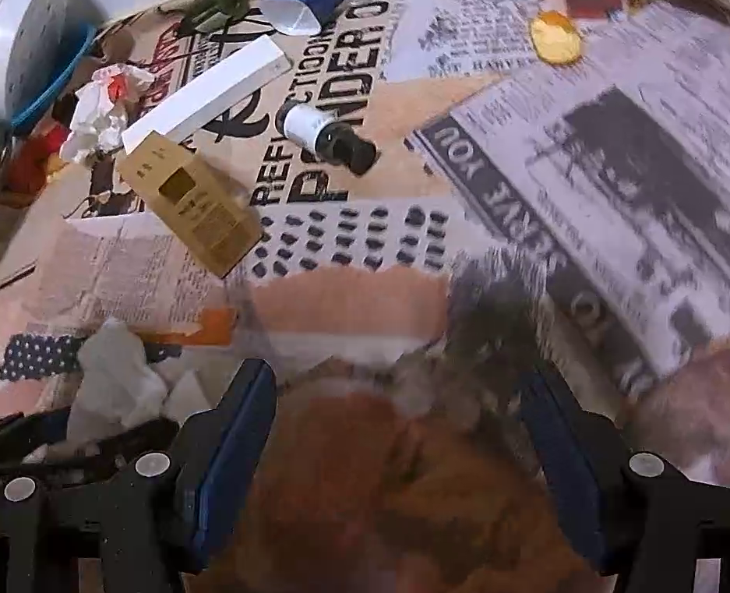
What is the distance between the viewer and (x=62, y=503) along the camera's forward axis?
0.227 feet

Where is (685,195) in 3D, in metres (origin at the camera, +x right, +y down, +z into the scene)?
(0.179, -0.053, 0.222)

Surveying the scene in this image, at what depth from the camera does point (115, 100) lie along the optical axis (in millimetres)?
362

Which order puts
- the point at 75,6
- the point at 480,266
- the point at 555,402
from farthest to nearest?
the point at 75,6, the point at 480,266, the point at 555,402

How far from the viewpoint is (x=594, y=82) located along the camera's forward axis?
0.893 feet

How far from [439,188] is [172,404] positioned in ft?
0.646

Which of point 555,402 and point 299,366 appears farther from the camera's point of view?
point 299,366

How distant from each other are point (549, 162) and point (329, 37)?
0.230 meters

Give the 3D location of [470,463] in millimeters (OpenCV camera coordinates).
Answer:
(46, 75, 202)

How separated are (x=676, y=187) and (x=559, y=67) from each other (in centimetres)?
12.3

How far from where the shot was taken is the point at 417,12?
13.91 inches

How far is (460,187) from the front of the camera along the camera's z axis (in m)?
0.265

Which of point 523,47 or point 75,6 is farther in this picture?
point 75,6

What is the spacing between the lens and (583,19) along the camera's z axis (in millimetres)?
302

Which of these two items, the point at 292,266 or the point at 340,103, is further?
the point at 340,103

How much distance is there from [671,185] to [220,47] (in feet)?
1.352

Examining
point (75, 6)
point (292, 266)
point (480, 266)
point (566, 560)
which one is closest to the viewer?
point (566, 560)

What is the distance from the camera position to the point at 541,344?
215 millimetres

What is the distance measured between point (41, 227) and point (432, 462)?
1.302ft

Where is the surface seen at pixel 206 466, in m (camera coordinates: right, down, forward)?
(-0.029, 0.031, 0.081)

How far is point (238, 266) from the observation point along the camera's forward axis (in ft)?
0.935

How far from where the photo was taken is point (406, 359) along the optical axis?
0.231 metres

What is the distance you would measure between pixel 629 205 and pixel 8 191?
0.547 metres
